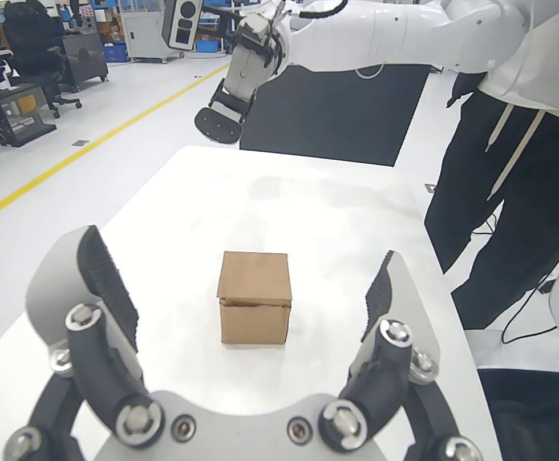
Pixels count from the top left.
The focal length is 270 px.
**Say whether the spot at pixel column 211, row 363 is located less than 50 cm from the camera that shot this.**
yes

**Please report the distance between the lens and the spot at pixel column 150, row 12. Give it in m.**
Roughly 4.717 m from the viewpoint.

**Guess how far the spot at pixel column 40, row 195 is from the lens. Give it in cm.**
The camera is 159.2 cm from the spot at pixel column 40, row 195.

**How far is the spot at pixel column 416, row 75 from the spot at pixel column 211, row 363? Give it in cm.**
Best guess: 123.4 cm.

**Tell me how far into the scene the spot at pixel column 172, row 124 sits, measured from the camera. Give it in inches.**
106.2 in, roughly.

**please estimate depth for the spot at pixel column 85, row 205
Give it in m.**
I'd estimate 1.569 m.

